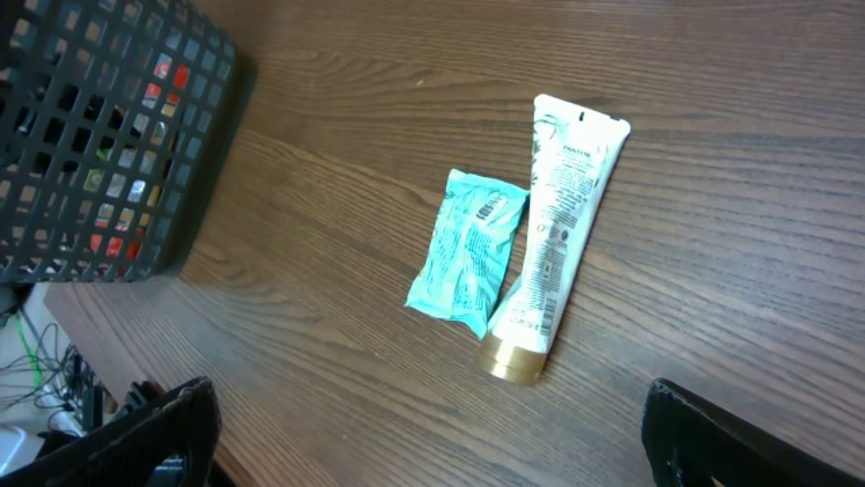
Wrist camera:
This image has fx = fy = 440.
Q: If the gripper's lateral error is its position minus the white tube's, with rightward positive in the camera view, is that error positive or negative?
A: negative
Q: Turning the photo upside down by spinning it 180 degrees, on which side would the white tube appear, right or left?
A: left
